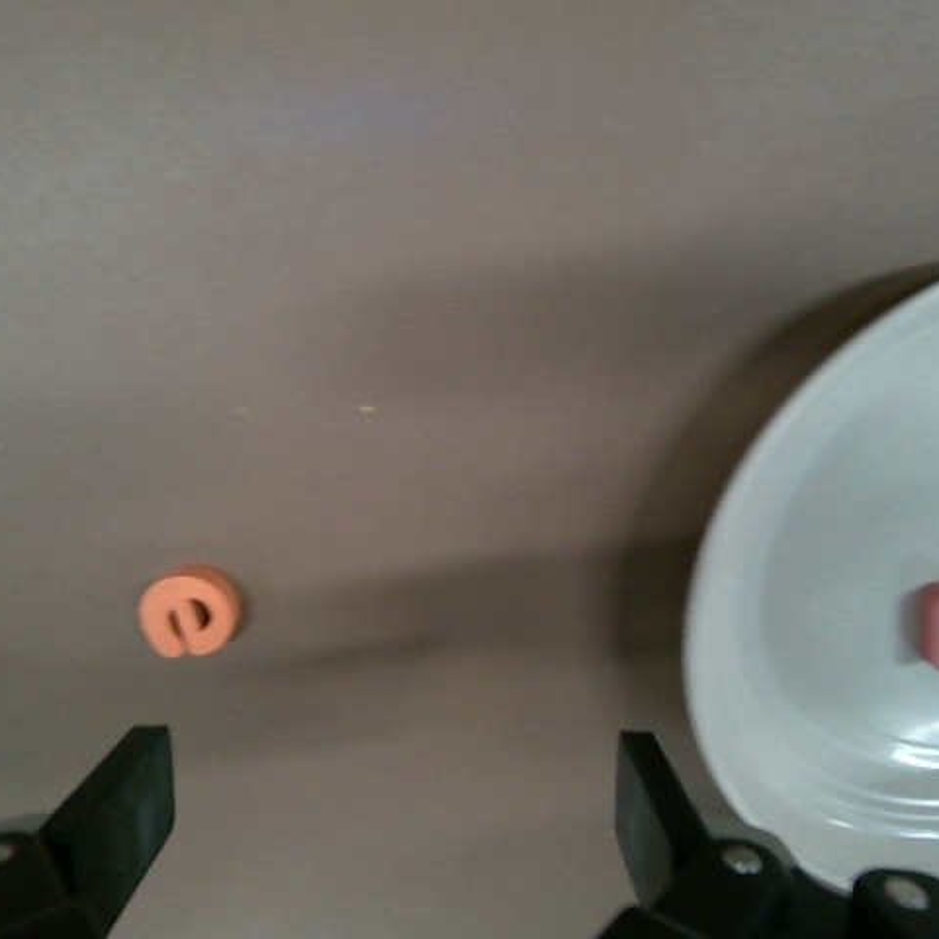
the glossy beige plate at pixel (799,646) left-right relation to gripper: right
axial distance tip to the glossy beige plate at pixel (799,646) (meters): 0.056
